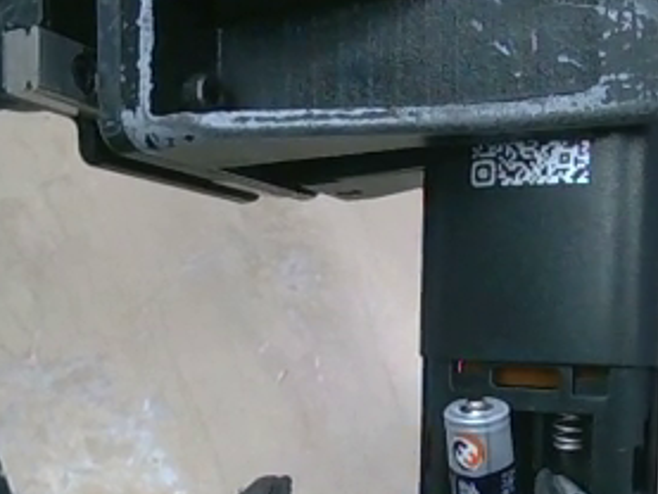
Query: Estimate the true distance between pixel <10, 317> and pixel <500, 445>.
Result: 435 millimetres
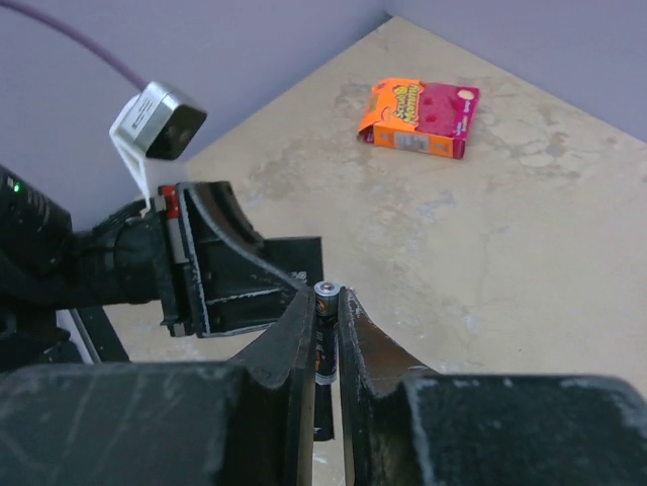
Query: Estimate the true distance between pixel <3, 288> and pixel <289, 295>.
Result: 180 millimetres
